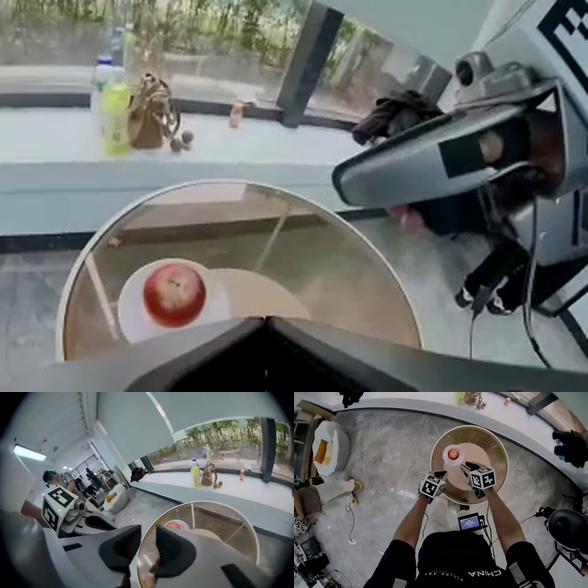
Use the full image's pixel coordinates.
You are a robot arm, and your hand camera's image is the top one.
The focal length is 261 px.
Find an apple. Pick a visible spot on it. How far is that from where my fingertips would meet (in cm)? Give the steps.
Where the fingertips would meet: at (284, 313), depth ≈ 11.0 cm
Apple: at (172, 290), depth ≈ 30.8 cm
Ahead = object depth − fingertip depth = 30.8 − 11.0 = 19.8 cm
Right of the fingertips ≈ -12.6 cm
Down from the fingertips ≈ 6.9 cm
Distance = √(ahead² + right² + down²) = √(19.8² + (-12.6)² + 6.9²) = 24.5 cm
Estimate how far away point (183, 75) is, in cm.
100.6
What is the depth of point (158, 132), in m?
0.748
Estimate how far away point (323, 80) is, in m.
1.263
